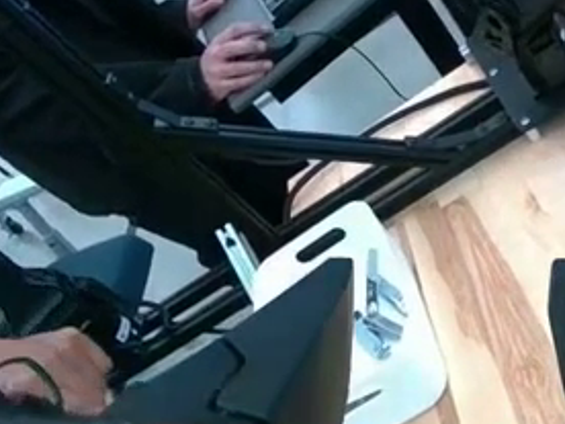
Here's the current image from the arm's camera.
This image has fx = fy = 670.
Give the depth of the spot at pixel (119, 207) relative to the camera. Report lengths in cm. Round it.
Its depth is about 123 cm.
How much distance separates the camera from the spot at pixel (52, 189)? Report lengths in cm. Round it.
About 122 cm from the camera.
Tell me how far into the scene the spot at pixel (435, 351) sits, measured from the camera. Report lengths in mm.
Somewhere near 545 mm.
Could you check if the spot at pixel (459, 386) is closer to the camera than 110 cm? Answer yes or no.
Yes
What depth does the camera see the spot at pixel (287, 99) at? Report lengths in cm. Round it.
Depth: 104 cm.
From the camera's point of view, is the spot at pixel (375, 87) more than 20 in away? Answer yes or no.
Yes
